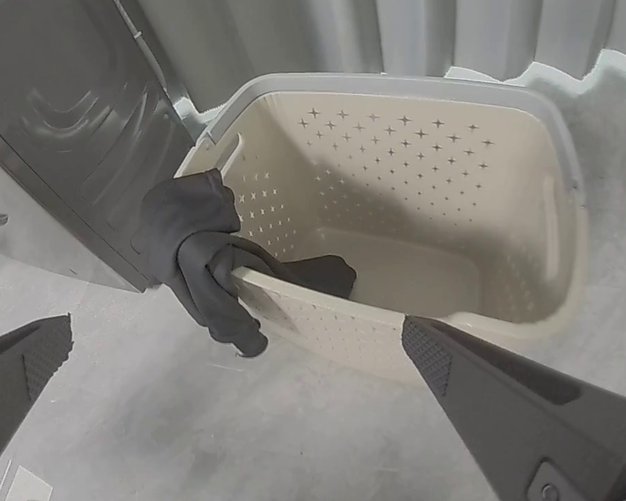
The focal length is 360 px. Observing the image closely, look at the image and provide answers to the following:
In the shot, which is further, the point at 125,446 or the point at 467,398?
the point at 125,446

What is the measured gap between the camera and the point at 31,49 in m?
0.34

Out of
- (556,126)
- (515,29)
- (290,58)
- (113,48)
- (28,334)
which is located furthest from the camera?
(290,58)

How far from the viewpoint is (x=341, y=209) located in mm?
644

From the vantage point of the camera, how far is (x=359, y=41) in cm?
72.1

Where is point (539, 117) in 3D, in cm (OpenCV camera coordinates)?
(24.0, -11.9, 33.2)

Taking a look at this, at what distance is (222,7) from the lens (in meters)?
0.64

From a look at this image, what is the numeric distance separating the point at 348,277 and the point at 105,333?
1.633ft

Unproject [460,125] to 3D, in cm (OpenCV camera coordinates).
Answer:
(17.6, -13.4, 39.4)

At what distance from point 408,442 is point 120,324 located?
0.56 m

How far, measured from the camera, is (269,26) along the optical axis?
2.353 feet

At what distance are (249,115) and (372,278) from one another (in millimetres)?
351

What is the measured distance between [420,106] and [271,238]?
31.2 cm

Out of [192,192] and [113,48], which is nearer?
[192,192]

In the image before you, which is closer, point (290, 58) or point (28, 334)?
point (28, 334)

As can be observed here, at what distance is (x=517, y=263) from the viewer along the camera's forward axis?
41.8 cm

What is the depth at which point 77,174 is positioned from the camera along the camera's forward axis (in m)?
0.47

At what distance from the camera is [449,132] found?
0.41 metres

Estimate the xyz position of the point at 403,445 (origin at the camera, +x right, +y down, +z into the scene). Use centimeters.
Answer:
(13.6, 28.5, 51.9)

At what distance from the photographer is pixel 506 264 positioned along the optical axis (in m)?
0.47

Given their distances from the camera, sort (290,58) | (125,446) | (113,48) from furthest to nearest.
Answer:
(290,58) > (125,446) > (113,48)

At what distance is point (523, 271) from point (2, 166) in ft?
2.12

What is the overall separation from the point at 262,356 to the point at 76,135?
1.569 ft
